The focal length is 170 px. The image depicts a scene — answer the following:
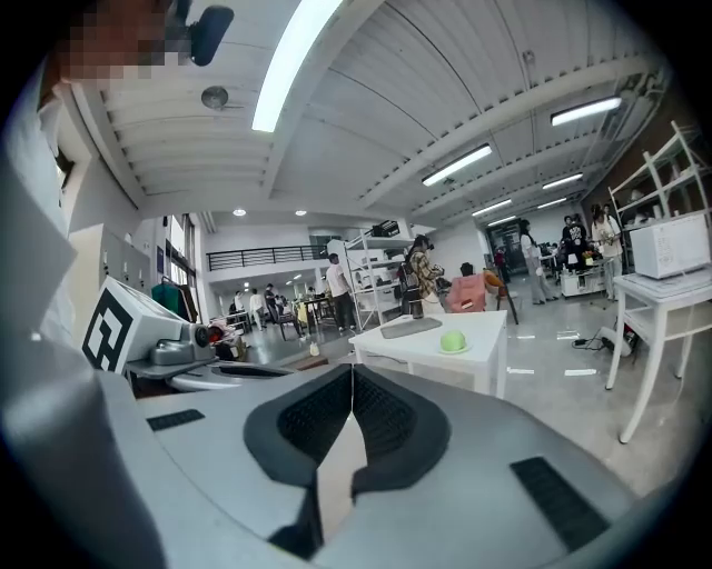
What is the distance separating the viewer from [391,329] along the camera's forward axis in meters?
1.078

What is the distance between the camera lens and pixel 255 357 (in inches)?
98.79

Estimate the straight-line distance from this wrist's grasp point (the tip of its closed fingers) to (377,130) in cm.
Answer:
249.9

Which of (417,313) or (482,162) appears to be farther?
(482,162)

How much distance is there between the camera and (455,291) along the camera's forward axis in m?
2.778

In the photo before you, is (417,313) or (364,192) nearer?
(417,313)

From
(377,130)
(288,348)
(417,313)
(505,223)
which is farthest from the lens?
(505,223)

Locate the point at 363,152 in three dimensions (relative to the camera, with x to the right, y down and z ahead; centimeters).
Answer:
(10.7, -182.8, 205.8)

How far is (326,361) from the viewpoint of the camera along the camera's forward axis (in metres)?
2.234

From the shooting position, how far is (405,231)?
4.294m

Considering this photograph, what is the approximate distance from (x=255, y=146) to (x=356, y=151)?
131.7 cm

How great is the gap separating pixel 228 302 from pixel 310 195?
636.1 centimetres

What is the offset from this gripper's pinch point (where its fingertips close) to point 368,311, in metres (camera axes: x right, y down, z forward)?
(0.242, 0.501, 2.877)

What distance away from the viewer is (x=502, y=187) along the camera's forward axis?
3.312m

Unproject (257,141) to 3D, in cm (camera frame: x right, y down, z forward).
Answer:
(-111.0, -157.9, 141.5)

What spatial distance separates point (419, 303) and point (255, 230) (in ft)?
25.421

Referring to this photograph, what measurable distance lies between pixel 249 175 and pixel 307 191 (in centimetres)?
105.6

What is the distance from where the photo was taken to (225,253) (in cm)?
619.0

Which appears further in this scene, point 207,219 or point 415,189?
point 207,219

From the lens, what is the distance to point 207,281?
5.537 meters

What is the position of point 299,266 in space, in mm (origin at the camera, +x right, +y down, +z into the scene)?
(-2347, -623, 6859)

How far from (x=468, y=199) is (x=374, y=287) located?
4.087 m

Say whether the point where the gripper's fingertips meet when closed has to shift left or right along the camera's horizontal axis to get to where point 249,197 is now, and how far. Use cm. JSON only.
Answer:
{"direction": "left", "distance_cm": 160.5}

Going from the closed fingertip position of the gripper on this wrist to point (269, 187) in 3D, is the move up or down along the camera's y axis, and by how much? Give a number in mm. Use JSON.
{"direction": "up", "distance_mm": 1367}

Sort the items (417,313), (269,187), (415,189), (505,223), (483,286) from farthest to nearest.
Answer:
(505,223) > (415,189) > (483,286) > (269,187) > (417,313)

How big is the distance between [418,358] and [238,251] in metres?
7.980

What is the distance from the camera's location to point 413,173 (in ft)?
7.911
